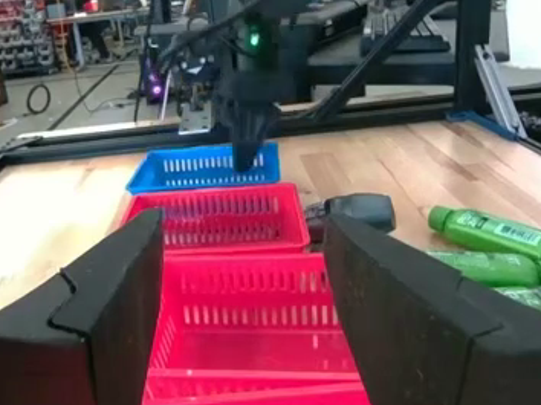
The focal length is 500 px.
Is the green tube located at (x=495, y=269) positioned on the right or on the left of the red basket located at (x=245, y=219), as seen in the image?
right
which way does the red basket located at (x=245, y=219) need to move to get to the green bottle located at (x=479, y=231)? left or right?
right
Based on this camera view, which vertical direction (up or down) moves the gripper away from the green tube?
up
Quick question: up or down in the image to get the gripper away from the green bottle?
up
